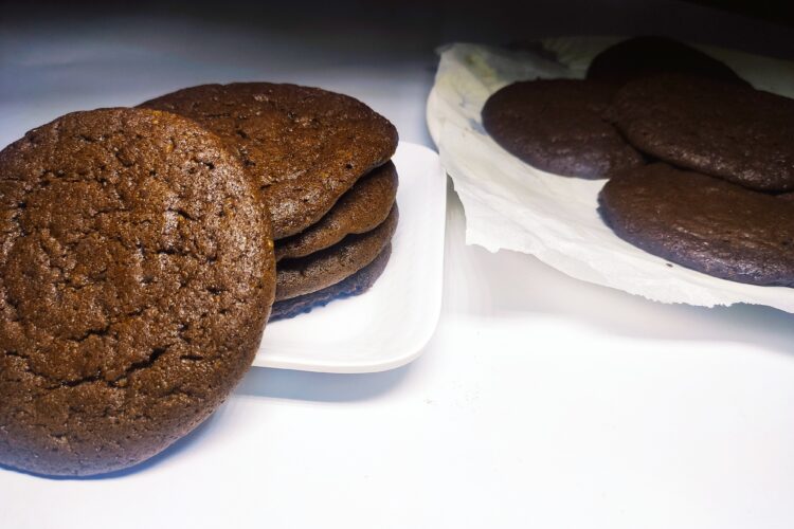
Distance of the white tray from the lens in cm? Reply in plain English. 36.6 centimetres.
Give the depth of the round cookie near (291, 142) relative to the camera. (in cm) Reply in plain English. The round cookie near (291, 142) sits about 37.0 centimetres away.
